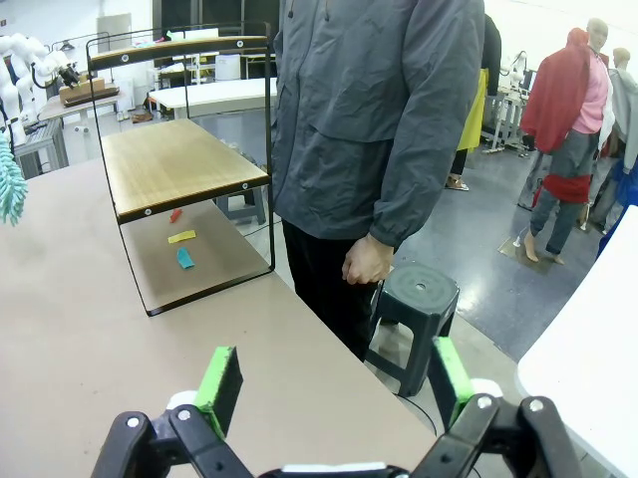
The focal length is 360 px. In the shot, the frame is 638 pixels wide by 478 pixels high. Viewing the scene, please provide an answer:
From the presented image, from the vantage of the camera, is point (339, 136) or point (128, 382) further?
point (339, 136)

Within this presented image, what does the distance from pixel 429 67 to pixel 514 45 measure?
16.312 ft

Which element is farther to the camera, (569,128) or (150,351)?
(569,128)

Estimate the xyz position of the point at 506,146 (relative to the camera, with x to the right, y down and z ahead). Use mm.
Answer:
(2701, -1450, 4561)

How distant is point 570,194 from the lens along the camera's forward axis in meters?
1.84

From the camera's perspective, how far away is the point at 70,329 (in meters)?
0.42

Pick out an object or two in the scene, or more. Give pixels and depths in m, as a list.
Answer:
- dark stool (419, 290): 1.243 m
- shelf (179, 164): 0.494 m
- grey jacket (378, 119): 0.563 m

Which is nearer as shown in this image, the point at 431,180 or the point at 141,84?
the point at 431,180

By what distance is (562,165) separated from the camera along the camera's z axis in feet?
5.94

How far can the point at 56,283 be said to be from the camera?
0.49 metres

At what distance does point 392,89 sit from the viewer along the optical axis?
20.81 inches

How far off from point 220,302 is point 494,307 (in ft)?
5.64

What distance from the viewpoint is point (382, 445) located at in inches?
13.05

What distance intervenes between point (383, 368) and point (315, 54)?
118.6cm

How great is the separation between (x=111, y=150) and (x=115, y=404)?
17.36 inches

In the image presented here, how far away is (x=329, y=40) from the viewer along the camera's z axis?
54.0 cm

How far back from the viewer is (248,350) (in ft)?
1.41

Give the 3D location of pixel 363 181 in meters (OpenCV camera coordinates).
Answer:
(0.078, -0.118, 0.633)
